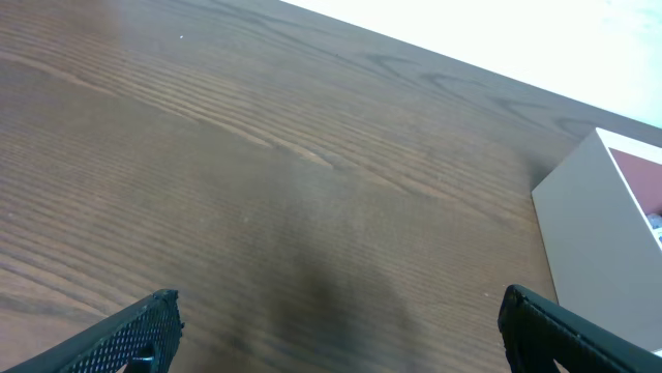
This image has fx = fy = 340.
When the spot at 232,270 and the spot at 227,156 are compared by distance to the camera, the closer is the spot at 232,270.
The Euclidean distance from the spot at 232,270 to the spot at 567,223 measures 286 millimetres.
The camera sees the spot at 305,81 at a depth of 413 millimetres.
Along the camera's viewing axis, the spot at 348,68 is 457 millimetres out.
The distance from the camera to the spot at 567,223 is 295 millimetres.
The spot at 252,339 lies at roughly 206 millimetres from the camera.
